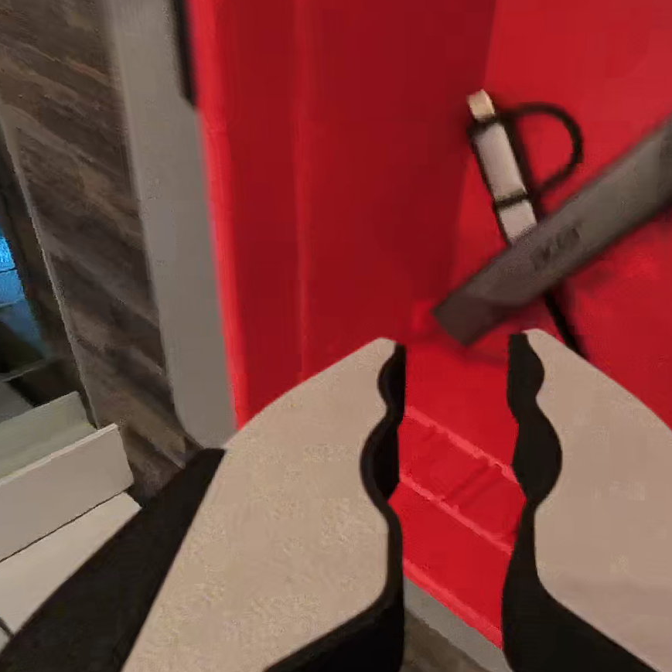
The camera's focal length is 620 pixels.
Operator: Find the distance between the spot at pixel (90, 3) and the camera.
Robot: 1.813 meters
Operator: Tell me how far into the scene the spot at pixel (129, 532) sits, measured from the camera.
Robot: 0.085 meters
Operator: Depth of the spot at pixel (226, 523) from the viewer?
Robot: 0.084 meters
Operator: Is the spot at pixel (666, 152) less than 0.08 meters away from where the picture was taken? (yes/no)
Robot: no
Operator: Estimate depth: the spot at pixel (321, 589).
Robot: 0.072 meters
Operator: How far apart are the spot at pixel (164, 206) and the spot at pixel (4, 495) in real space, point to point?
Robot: 2.922 meters
